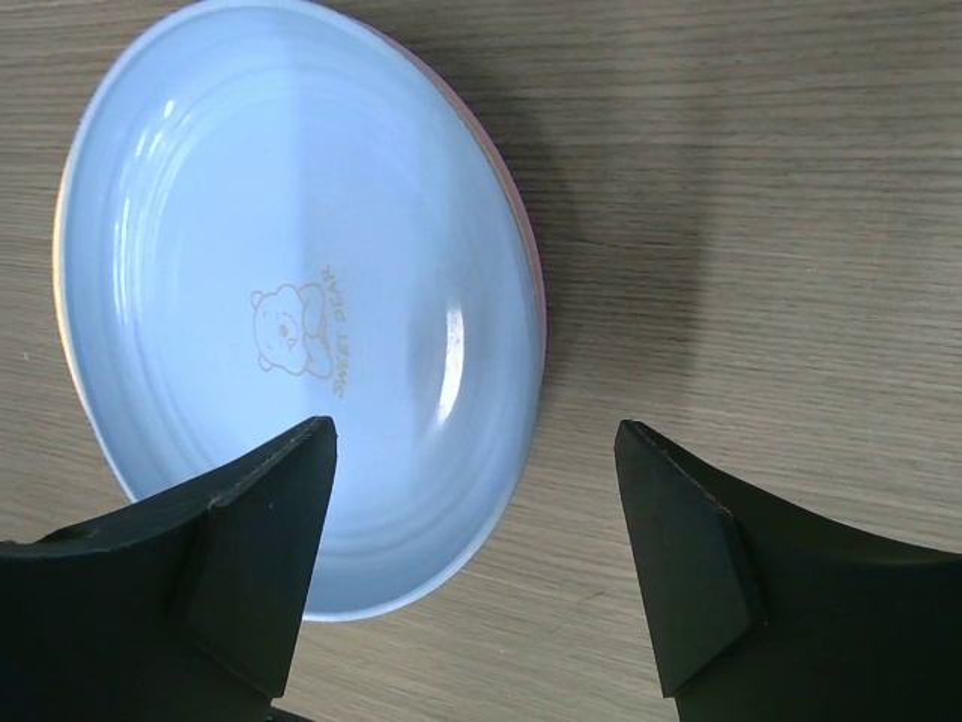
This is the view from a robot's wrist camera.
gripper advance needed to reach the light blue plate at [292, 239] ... 0.08 metres
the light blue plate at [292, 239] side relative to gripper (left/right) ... left
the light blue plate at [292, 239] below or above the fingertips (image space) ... above
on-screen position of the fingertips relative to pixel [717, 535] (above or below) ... above
